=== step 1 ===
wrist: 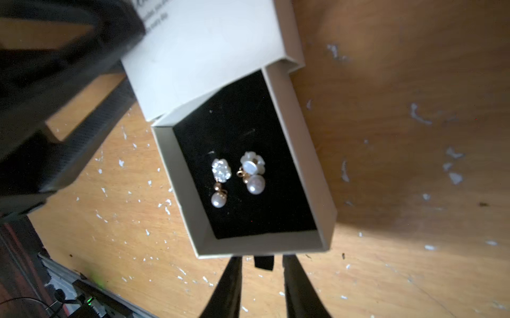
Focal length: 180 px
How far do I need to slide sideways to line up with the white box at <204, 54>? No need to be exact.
left: 22 mm
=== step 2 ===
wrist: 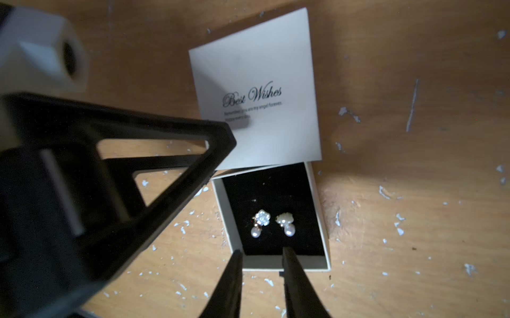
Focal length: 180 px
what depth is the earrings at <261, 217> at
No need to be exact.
145 mm
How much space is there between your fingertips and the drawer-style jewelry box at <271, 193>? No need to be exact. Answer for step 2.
52 mm
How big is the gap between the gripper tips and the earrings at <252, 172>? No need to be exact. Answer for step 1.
44 mm
